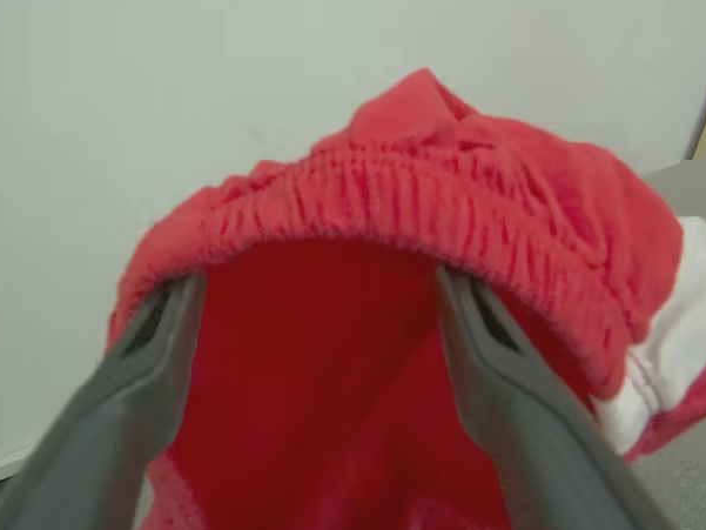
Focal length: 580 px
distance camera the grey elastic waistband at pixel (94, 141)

No grey elastic waistband in view, so I can't say.

